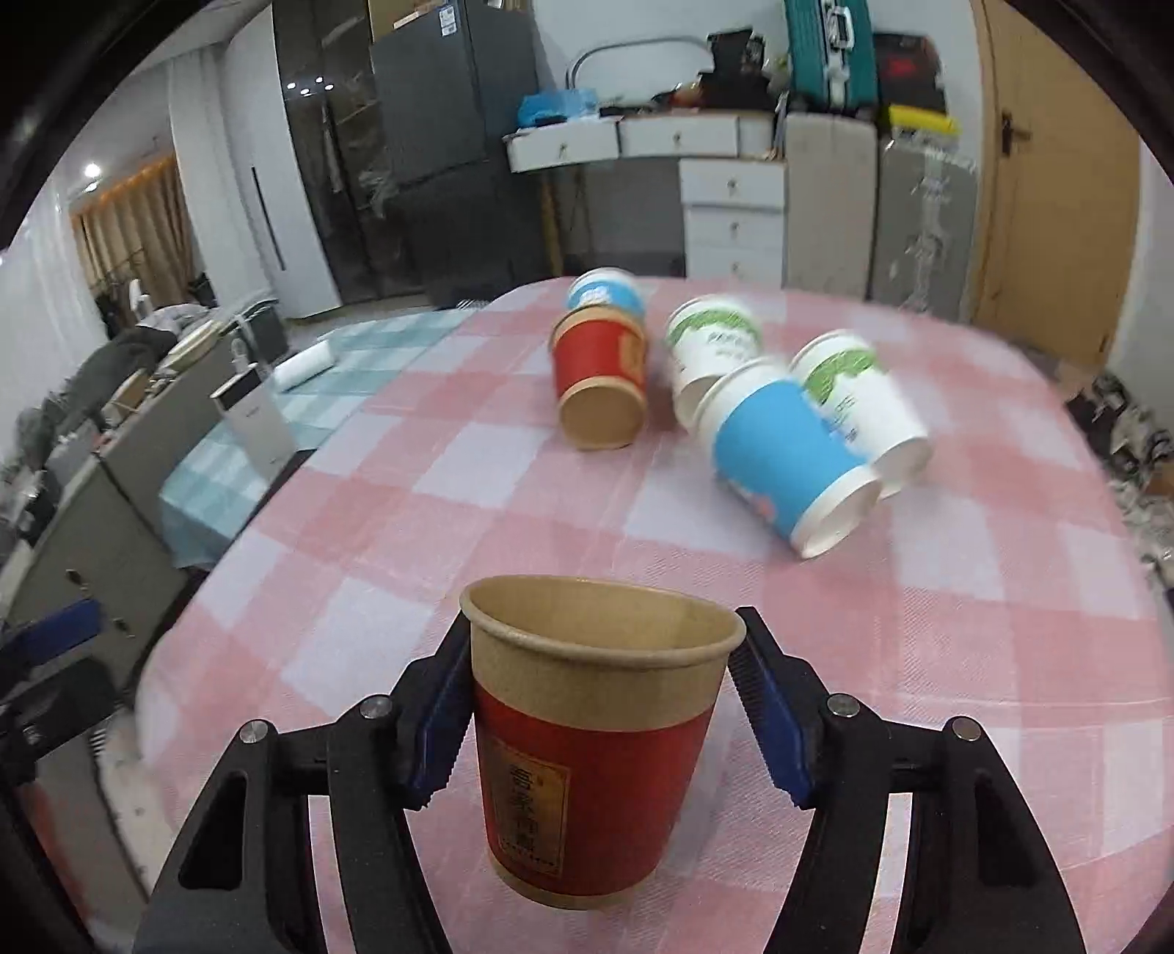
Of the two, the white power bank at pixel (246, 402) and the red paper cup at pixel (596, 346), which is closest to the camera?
That would be the red paper cup.
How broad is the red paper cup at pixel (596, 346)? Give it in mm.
The red paper cup at pixel (596, 346): about 55 mm.
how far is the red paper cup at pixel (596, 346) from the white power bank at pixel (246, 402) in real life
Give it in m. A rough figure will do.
~0.45 m
